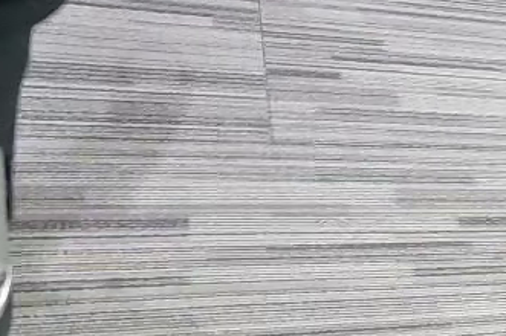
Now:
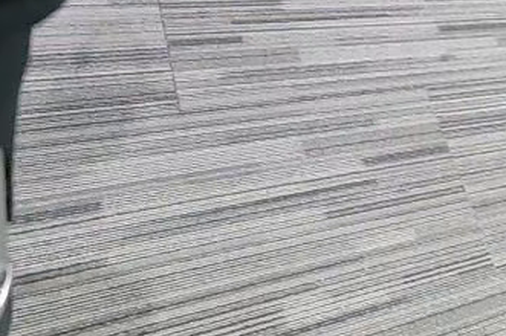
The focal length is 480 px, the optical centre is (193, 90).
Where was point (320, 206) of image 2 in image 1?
[408, 261]
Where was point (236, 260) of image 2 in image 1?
[316, 302]
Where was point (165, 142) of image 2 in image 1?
[255, 169]
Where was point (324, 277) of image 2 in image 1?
out of view
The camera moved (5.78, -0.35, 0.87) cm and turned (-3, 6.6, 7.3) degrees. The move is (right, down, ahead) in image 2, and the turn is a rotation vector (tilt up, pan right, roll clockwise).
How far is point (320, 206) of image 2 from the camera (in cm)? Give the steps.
In image 1: (408, 261)
Lens distortion: small
Without the rotation = (408, 261) rotated by (3, -6.6, -7.3) degrees = (359, 203)
Parallax in x = 359 - 320 = 39 px
Pixels from centre = 359 - 193 = 166 px
Depth = (focal length * move right - pixels from centre * move ahead) / parallax = (480 * 5.78 - 166 * 0.87) / 39 = (2774.4 - 144.42) / 39 = 2629.98 / 39 = 67.4 cm
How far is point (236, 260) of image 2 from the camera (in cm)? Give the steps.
In image 1: (316, 302)
Lens distortion: small
Without the rotation = (316, 302) rotated by (3, -6.6, -7.3) degrees = (280, 255)
Parallax in x = 280 - 236 = 44 px
Pixels from centre = 280 - 193 = 87 px
Depth = (focal length * move right - pixels from centre * move ahead) / parallax = (480 * 5.78 - 87 * 0.87) / 44 = (2774.4 - 75.69) / 44 = 2698.71 / 44 = 61.3 cm
